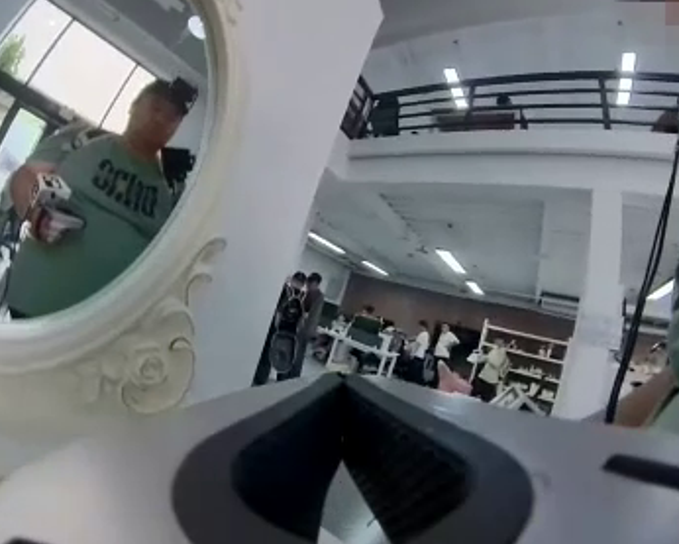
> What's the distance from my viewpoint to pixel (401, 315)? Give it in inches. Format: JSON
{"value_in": 228.0}
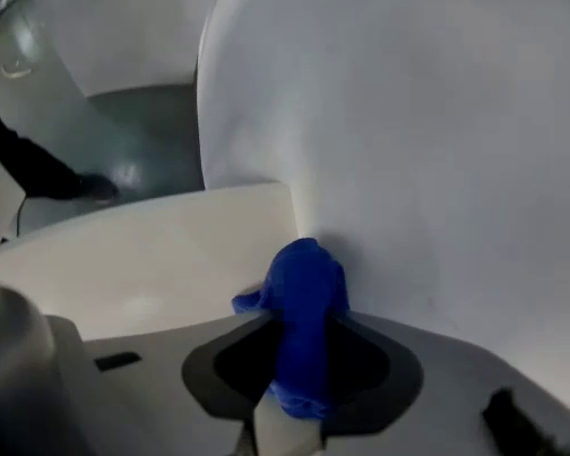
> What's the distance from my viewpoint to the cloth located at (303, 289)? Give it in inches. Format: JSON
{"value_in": 3.9}
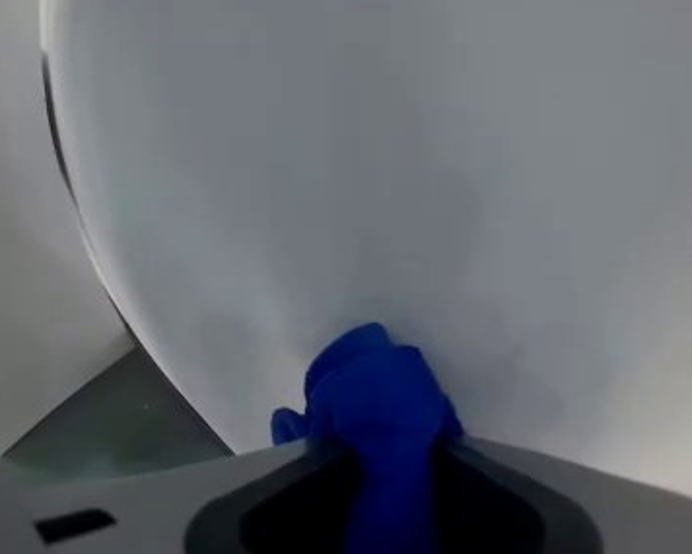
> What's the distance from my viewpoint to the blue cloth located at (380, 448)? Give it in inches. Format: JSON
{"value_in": 3.5}
